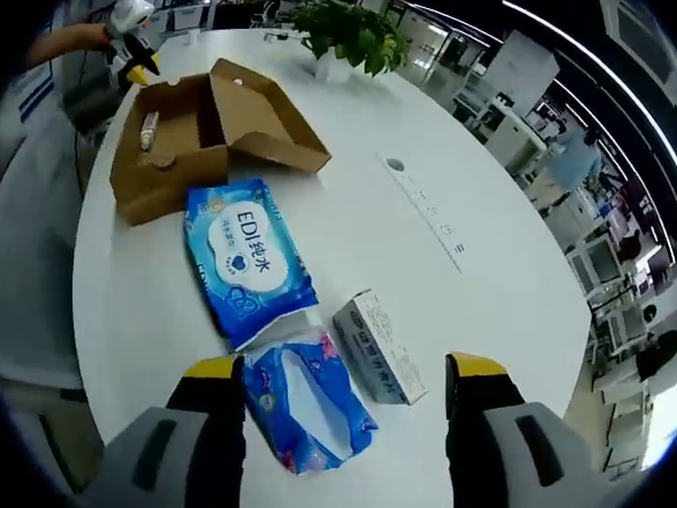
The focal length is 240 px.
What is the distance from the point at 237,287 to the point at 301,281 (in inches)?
2.54

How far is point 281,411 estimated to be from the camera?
0.154 metres

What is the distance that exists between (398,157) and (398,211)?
170mm

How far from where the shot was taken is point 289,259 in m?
0.252

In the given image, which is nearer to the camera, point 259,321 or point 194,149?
point 259,321

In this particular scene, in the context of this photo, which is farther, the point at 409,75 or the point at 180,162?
the point at 409,75

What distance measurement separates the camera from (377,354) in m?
0.208

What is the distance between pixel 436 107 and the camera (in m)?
0.819

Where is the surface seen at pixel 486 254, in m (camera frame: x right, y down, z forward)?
(0.290, 0.001, 0.414)

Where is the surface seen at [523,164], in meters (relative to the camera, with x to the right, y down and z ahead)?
(2.400, -1.169, 2.322)

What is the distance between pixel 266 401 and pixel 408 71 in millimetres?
5805

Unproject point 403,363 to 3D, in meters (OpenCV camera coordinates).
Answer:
(0.059, 0.100, 0.200)

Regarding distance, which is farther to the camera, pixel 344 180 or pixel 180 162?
pixel 344 180

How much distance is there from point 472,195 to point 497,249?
0.152 metres

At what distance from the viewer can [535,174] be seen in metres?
1.892

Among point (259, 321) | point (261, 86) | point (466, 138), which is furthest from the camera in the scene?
point (466, 138)

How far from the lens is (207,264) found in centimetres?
22.0

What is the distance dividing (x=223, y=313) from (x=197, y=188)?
16.6 centimetres

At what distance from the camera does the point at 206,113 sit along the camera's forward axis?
355 millimetres

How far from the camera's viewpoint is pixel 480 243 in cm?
42.3

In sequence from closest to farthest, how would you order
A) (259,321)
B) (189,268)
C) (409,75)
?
(259,321) → (189,268) → (409,75)

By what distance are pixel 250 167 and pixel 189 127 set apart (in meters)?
0.188

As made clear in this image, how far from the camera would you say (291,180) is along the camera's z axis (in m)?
0.361
